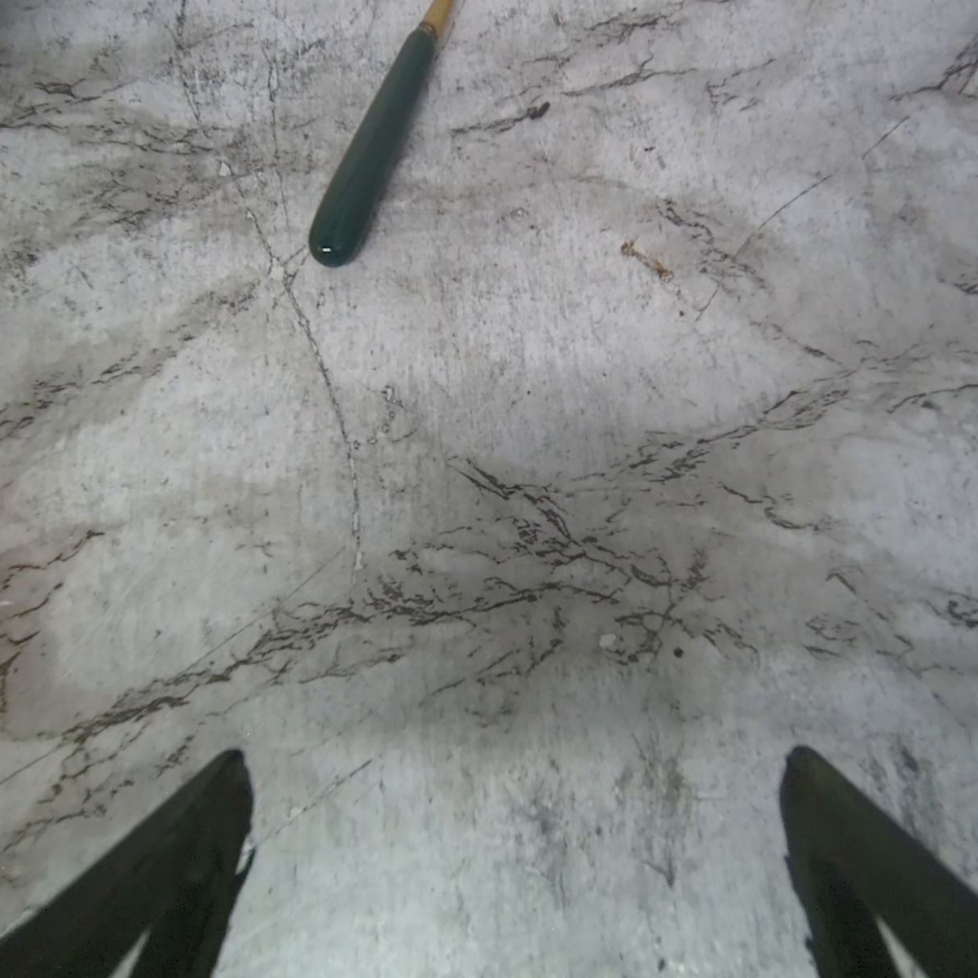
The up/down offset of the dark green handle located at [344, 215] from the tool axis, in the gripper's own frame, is 0.079 m up.
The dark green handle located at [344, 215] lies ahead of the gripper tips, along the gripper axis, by 0.125 m.
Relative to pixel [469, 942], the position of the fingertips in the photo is higher.
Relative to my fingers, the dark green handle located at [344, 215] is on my left.
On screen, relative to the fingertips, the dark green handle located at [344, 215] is higher.
